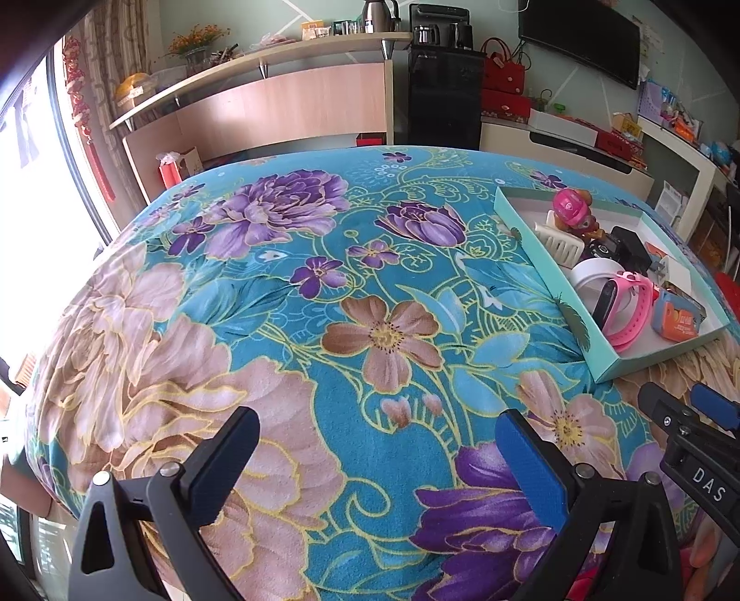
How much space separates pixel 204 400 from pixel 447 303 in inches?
7.11

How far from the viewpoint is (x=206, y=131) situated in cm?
111.2

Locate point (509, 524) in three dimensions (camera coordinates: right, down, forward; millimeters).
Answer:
(67, 100, 105)

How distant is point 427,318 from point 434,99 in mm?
1248

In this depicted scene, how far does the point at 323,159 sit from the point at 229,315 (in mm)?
330

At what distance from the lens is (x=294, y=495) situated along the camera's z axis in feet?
0.401

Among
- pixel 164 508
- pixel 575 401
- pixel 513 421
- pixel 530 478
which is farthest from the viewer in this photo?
pixel 575 401

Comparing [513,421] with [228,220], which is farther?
[228,220]

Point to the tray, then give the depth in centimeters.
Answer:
(596,342), 14.6 centimeters

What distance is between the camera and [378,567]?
98 mm

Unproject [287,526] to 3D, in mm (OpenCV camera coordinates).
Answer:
(-44, 100, 111)

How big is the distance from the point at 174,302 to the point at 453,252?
258 mm

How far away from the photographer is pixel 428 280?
21.5 cm

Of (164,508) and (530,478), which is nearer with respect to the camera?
(164,508)

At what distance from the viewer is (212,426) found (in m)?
0.145

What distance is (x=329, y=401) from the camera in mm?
156

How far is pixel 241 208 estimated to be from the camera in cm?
31.0

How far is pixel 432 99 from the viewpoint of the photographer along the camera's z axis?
92.8 centimetres
